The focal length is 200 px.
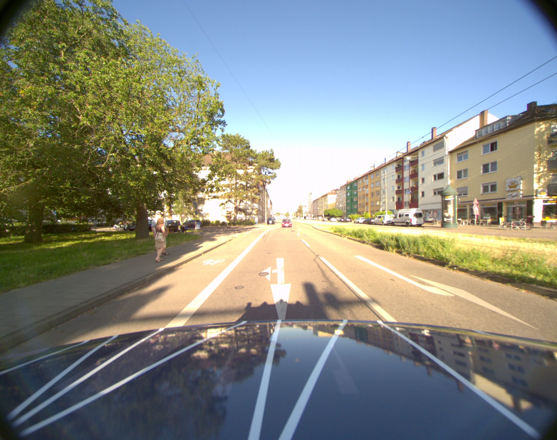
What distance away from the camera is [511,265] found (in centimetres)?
529

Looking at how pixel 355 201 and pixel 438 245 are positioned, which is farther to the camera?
pixel 355 201

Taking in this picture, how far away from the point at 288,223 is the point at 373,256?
81.0 ft

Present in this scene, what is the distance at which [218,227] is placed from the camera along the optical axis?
33.7 metres

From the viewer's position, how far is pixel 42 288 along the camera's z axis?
4.59 meters

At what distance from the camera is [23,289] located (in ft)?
14.5

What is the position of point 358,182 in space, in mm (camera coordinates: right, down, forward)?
(29000, -14577, 71415)

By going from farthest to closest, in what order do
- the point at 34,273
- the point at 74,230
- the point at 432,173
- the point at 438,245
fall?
the point at 432,173 → the point at 74,230 → the point at 438,245 → the point at 34,273

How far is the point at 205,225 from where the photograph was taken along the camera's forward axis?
39747 millimetres

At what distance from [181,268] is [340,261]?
18.6ft

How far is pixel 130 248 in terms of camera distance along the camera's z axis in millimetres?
9698

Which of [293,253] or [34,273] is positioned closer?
[34,273]

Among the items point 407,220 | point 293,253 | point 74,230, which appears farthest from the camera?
point 407,220

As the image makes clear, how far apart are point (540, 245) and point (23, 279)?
62.1ft

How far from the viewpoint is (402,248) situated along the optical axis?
7.65 meters

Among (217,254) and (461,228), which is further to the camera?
(461,228)

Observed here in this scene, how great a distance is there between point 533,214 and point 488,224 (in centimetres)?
492

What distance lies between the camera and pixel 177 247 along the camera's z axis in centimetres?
1076

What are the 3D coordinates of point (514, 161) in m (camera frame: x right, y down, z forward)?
(29.72, -7.66, 24.79)

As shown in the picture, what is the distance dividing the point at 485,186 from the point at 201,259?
135 ft

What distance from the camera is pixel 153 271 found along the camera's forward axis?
6024 mm

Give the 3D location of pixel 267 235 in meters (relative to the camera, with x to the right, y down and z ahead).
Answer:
(-1.13, 1.25, 18.26)

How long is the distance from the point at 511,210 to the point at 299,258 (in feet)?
113
